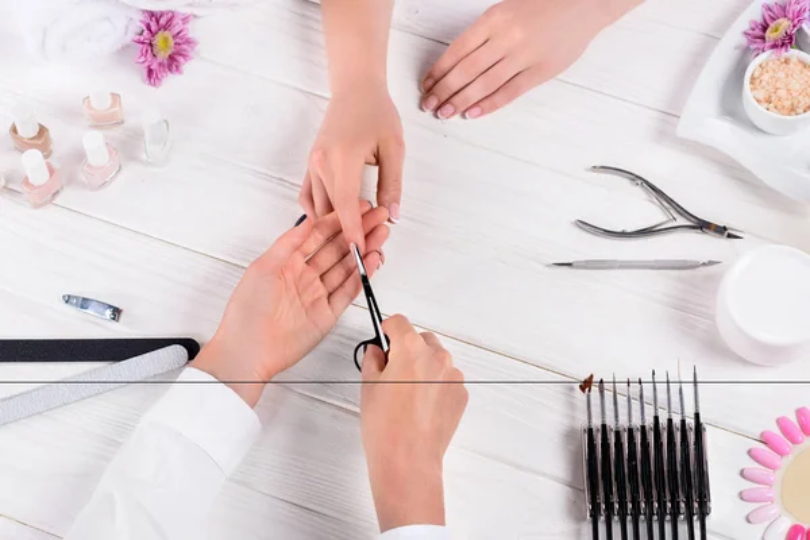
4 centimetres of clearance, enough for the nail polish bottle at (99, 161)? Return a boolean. true
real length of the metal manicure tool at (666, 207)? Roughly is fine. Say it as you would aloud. twelve centimetres
